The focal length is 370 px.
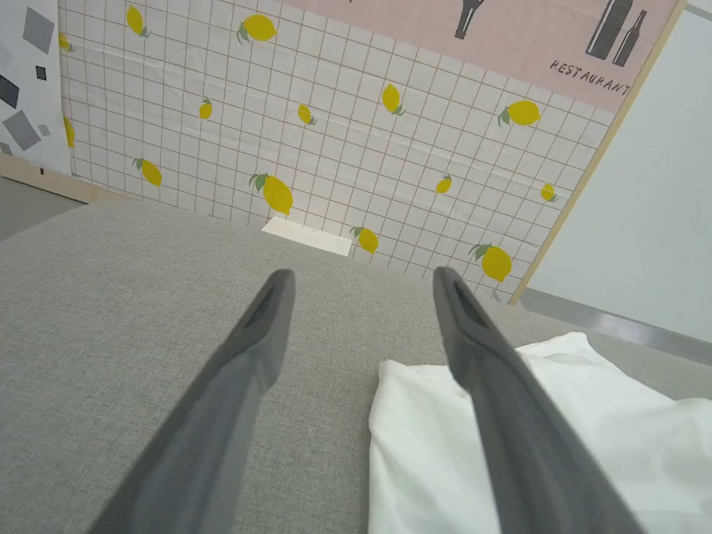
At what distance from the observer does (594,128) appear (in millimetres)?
772

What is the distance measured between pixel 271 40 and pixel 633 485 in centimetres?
89.1

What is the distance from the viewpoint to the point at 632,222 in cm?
105.0

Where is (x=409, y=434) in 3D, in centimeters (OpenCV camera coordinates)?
(3.2, 10.0, 22.1)

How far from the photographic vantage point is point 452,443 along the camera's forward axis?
8.77 inches

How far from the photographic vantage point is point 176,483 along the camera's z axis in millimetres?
56

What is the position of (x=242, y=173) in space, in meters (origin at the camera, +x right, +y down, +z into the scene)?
(-0.288, -0.240, 0.906)

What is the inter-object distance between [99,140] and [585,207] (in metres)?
1.344

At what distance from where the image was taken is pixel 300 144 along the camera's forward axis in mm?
852

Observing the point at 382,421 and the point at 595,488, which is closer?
the point at 595,488

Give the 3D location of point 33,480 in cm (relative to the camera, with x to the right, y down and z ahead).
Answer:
(-15.3, 10.2, 16.5)

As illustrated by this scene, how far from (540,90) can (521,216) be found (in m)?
0.283

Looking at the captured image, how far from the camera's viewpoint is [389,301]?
1.224 feet

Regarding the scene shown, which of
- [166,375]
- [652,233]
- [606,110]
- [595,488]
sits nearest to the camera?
[595,488]

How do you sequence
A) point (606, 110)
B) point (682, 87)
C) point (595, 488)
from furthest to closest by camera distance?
point (682, 87)
point (606, 110)
point (595, 488)

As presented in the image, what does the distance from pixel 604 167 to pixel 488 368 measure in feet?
3.767

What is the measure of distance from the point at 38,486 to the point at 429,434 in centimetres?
20.3

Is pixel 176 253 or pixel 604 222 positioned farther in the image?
pixel 604 222

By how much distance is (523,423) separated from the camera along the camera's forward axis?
6.7cm

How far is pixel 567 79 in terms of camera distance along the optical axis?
73.5cm

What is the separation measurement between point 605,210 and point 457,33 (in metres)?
0.684

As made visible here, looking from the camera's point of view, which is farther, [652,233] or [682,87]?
[652,233]

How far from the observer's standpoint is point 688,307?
1.164 m
